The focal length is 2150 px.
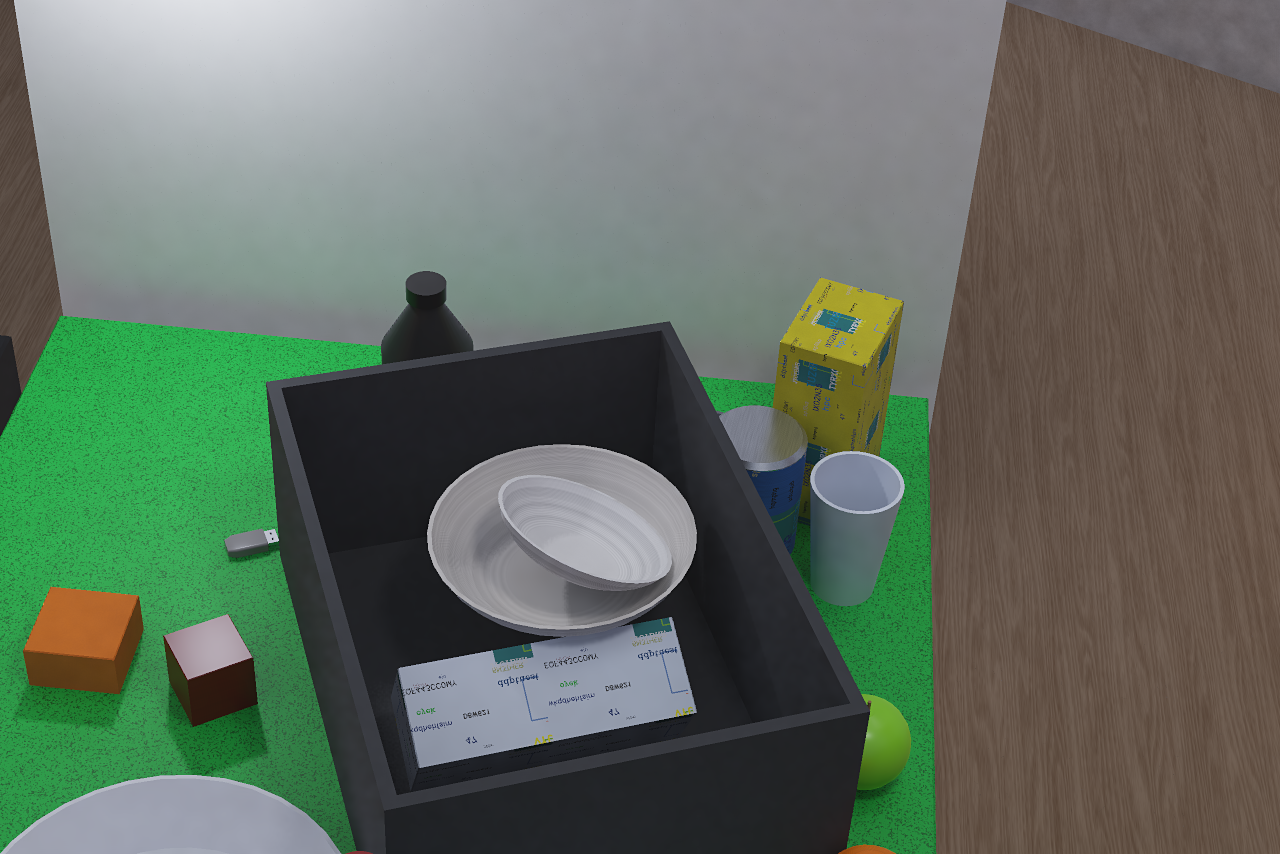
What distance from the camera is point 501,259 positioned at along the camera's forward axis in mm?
1802

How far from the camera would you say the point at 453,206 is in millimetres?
1772

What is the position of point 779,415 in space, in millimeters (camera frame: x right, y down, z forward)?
(105, -9, 1613)

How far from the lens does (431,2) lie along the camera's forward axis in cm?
165.2

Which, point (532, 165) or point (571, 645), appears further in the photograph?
point (532, 165)

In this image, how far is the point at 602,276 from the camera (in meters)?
1.804

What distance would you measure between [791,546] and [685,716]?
0.783 ft

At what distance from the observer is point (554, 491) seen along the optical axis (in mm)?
1540

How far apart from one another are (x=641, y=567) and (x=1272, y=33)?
2825mm

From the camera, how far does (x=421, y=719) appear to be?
1.411 meters

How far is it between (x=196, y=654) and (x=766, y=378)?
59.3cm

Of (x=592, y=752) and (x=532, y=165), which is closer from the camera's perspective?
(x=592, y=752)

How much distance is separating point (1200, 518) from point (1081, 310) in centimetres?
49.7

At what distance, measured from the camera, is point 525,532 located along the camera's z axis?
1500mm

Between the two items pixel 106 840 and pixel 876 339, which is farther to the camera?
pixel 876 339

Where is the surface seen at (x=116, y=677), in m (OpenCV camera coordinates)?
(-0.366, 0.175, 1.503)

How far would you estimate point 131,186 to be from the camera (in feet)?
5.869
